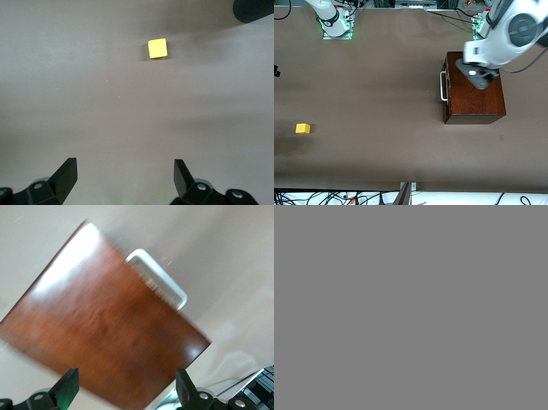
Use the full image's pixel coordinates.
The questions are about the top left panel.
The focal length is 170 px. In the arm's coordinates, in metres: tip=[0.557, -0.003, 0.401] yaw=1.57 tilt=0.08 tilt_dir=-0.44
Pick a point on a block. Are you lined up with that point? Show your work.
Block: at (156, 48)
Where the gripper would land: (137, 98)
Error right in the picture ≈ 0.058 m
Error up in the picture ≈ 0.154 m
Picture right, in the arm's axes = (cos(yaw), sin(yaw)) = (cos(1.57), sin(1.57)) = (0.001, 1.000)
Picture up, in the arm's axes = (-sin(yaw), cos(yaw)) = (-1.000, 0.001)
Move = error right × picture right + error up × picture up = 0.058 × (0.001, 1.000) + 0.154 × (-1.000, 0.001) = (-0.154, 0.058) m
Goal = tip + move = (0.557, -0.003) + (-0.154, 0.058) = (0.403, 0.055) m
Distance to move = √((-0.154)² + 0.058²) = 0.165 m
Lined up (within 0.02 m)? 0.165 ≥ 0.02, so no
